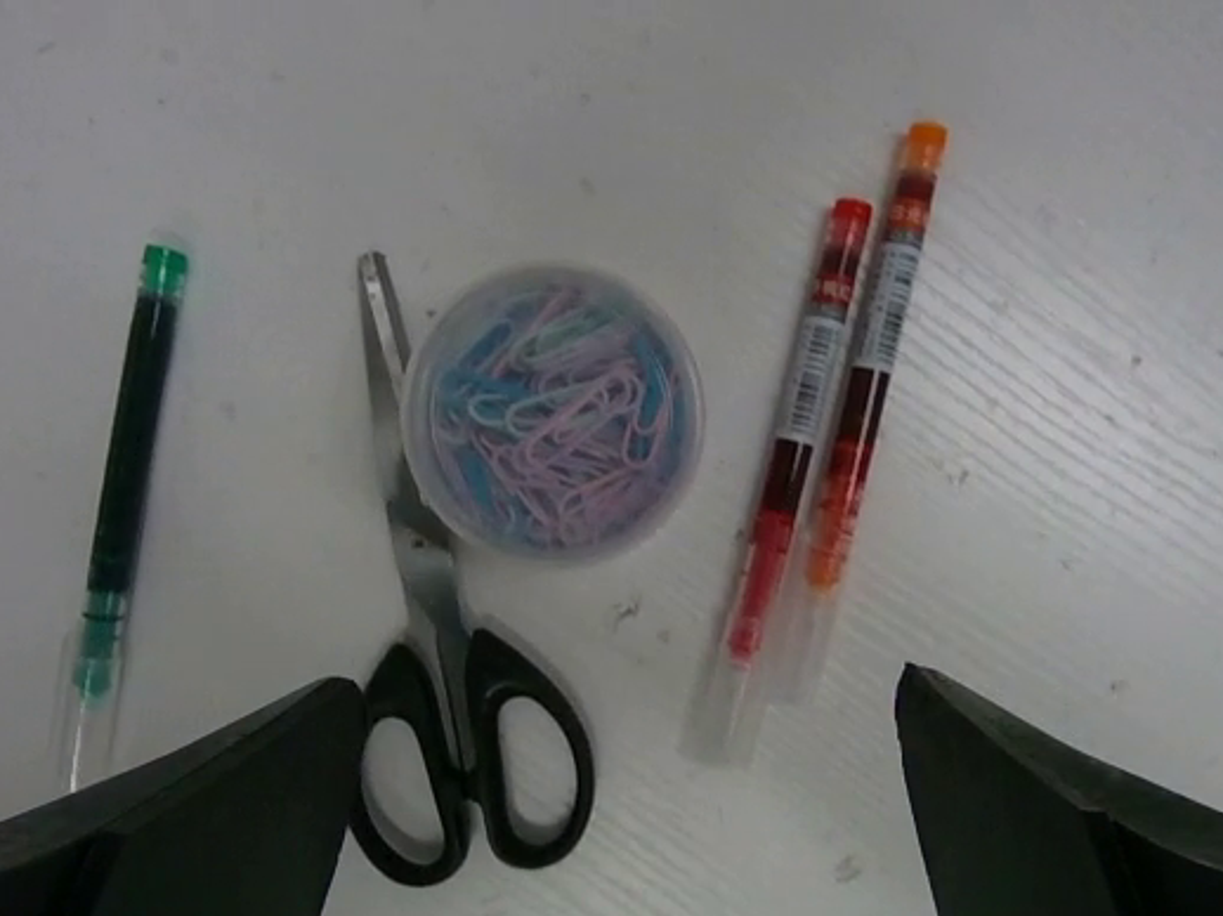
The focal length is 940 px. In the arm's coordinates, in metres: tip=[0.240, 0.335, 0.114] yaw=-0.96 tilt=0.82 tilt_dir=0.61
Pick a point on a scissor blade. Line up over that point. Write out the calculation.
Scissor blade: pixel (386, 343)
Where the gripper would land: (642, 631)
Gap right in the picture ≈ -0.061 m
Gap up in the picture ≈ 0.072 m
Picture right, in the arm's axes = (cos(yaw), sin(yaw)) = (cos(-0.96), sin(-0.96)) = (0.574, -0.819)
Picture up, in the arm's axes = (-sin(yaw), cos(yaw)) = (0.819, 0.574)
Move = gap right × picture right + gap up × picture up = -0.061 × (0.574, -0.819) + 0.072 × (0.819, 0.574) = (0.024, 0.091) m
New position = tip + move = (0.240, 0.335) + (0.024, 0.091) = (0.264, 0.426) m
Length of the move = √(0.024² + 0.091²) = 0.094 m
Lined up already (within 0.02 m)? 0.094 ≥ 0.02, so no
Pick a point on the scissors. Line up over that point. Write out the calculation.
Scissors: pixel (449, 666)
Where the gripper would land: (642, 631)
Gap right in the picture ≈ -0.048 m
Gap up in the picture ≈ -0.008 m
Picture right, in the arm's axes = (cos(yaw), sin(yaw)) = (cos(-0.96), sin(-0.96)) = (0.574, -0.819)
Picture up, in the arm's axes = (-sin(yaw), cos(yaw)) = (0.819, 0.574)
Move = gap right × picture right + gap up × picture up = -0.048 × (0.574, -0.819) + (-0.008) × (0.819, 0.574) = (-0.034, 0.035) m
New position = tip + move = (0.240, 0.335) + (-0.034, 0.035) = (0.206, 0.370) m
Length of the move = √((-0.034)² + 0.035²) = 0.049 m
Lined up already (within 0.02 m)? 0.049 ≥ 0.02, so no
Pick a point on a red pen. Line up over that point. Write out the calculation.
Red pen: pixel (822, 329)
Where the gripper would land: (642, 631)
Gap right in the picture ≈ 0.044 m
Gap up in the picture ≈ 0.072 m
Picture right, in the arm's axes = (cos(yaw), sin(yaw)) = (cos(-0.96), sin(-0.96)) = (0.574, -0.819)
Picture up, in the arm's axes = (-sin(yaw), cos(yaw)) = (0.819, 0.574)
Move = gap right × picture right + gap up × picture up = 0.044 × (0.574, -0.819) + 0.072 × (0.819, 0.574) = (0.084, 0.005) m
New position = tip + move = (0.240, 0.335) + (0.084, 0.005) = (0.324, 0.340) m
Length of the move = √(0.084² + 0.005²) = 0.084 m
Lined up already (within 0.02 m)? 0.084 ≥ 0.02, so no
